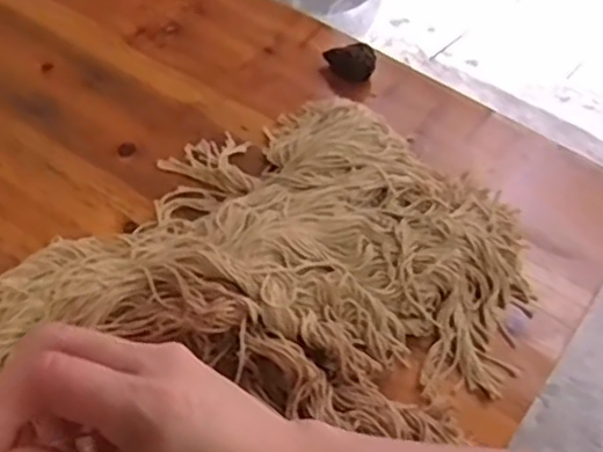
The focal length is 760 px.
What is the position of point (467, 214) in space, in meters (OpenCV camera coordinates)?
(0.115, -0.008, 0.537)

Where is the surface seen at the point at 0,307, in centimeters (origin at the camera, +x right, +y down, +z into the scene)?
(-18.4, 5.0, 45.9)

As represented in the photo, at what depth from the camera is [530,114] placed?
1764 millimetres

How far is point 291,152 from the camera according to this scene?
1.826 ft

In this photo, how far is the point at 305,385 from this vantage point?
0.43 metres

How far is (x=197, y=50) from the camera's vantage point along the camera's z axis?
26.05 inches

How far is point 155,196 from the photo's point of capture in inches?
21.66

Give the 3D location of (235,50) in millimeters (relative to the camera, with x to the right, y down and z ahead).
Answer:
(-58, -153, 669)

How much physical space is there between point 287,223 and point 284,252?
0.087 ft

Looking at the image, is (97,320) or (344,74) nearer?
(97,320)

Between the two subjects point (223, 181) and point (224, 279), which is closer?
point (224, 279)

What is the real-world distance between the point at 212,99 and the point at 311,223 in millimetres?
180

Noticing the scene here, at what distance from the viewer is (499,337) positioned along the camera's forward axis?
1.673ft

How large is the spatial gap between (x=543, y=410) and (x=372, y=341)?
2.956 feet

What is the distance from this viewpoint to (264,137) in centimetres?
60.1

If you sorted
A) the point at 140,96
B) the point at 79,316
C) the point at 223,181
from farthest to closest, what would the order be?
the point at 140,96, the point at 223,181, the point at 79,316

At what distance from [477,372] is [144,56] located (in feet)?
1.23

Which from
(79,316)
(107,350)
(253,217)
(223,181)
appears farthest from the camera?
(223,181)

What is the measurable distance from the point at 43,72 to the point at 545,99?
1514mm

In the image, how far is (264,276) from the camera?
0.45 meters

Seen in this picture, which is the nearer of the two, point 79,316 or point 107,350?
point 107,350

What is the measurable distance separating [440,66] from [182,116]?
4.364 feet

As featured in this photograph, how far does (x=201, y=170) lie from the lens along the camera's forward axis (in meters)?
0.57
